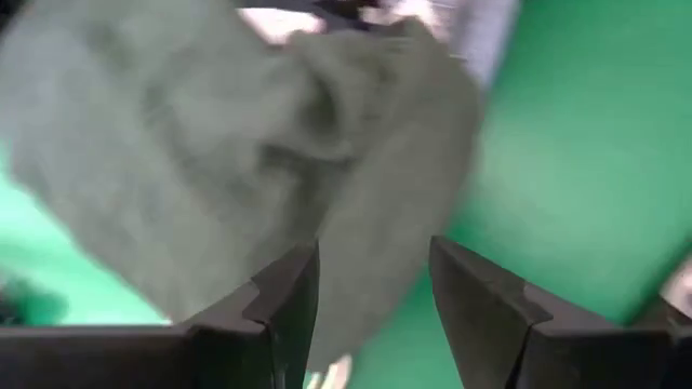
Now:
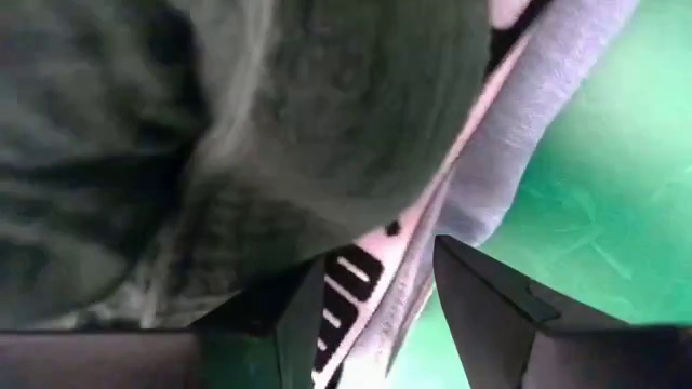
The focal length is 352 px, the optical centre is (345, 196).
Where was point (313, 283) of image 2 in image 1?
on the gripper
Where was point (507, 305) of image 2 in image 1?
on the gripper
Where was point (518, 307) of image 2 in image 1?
on the gripper
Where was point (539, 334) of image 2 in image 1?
on the gripper
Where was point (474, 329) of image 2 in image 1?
on the gripper
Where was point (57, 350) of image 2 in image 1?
on the gripper
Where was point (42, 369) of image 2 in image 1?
on the gripper
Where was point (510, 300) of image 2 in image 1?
on the gripper
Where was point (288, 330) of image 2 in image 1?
on the gripper
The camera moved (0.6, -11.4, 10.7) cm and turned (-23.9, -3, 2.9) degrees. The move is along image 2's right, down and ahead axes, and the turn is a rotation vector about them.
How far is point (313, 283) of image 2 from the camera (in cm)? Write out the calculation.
Match in image 1: it moves with the camera, so can't triangulate
Depth: about 8.5 cm
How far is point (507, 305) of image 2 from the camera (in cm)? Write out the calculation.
Match in image 1: it moves with the camera, so can't triangulate
Depth: about 6.7 cm
